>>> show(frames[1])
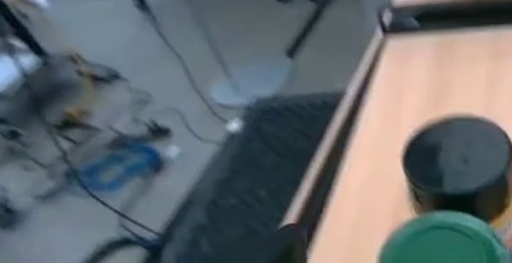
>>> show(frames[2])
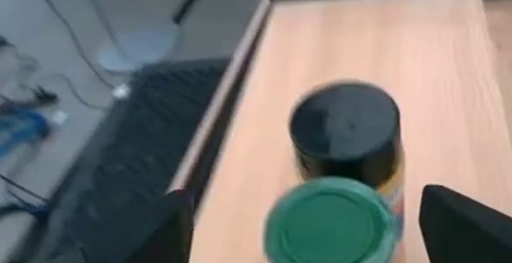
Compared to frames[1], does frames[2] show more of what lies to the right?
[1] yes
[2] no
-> [1]
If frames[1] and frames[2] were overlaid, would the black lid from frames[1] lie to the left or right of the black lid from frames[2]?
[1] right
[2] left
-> [1]
